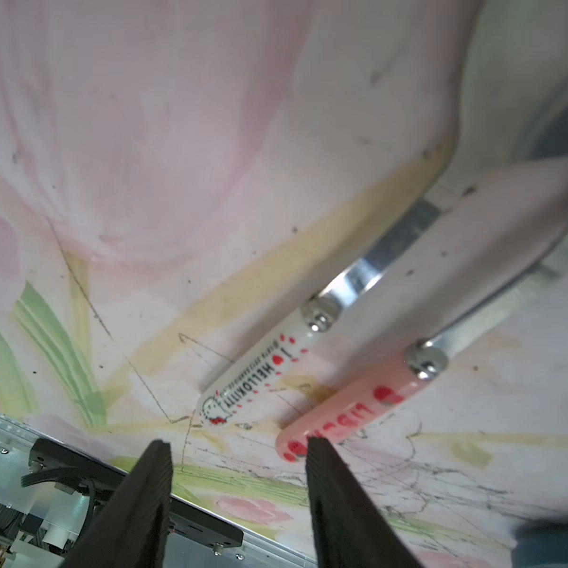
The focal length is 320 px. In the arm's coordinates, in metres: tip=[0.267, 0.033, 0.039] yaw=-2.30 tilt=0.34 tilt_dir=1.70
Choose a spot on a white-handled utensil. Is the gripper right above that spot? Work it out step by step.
White-handled utensil: pixel (253, 389)
Where the gripper would land: (252, 398)
Offset right in the picture ≈ 0.000 m
Offset up in the picture ≈ 0.006 m
Picture right, in the arm's axes = (cos(yaw), sin(yaw)) = (cos(-2.30), sin(-2.30)) = (-0.666, -0.746)
Picture up, in the arm's axes = (-sin(yaw), cos(yaw)) = (0.746, -0.666)
Move = offset right × picture right + offset up × picture up = 0.000 × (-0.666, -0.746) + 0.006 × (0.746, -0.666) = (0.004, -0.004) m
New position = tip + move = (0.267, 0.033) + (0.004, -0.004) = (0.271, 0.029) m
Length of the move = √(0.004² + (-0.004)²) = 0.006 m
Lined up (within 0.02 m)? 0.006 < 0.02, so yes
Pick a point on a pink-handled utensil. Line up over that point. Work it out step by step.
Pink-handled utensil: pixel (355, 413)
Where the gripper would land: (252, 398)
Offset right in the picture ≈ 0.032 m
Offset up in the picture ≈ 0.007 m (measured parallel to the ground, though from here the point appears below the landing spot)
Picture right, in the arm's axes = (cos(yaw), sin(yaw)) = (cos(-2.30), sin(-2.30)) = (-0.666, -0.746)
Picture up, in the arm's axes = (-sin(yaw), cos(yaw)) = (0.746, -0.666)
Move = offset right × picture right + offset up × picture up = 0.032 × (-0.666, -0.746) + 0.007 × (0.746, -0.666) = (-0.016, -0.029) m
New position = tip + move = (0.267, 0.033) + (-0.016, -0.029) = (0.251, 0.004) m
Length of the move = √((-0.016)² + (-0.029)²) = 0.033 m
Lined up before the move (within 0.02 m)? 0.033 ≥ 0.02, so no
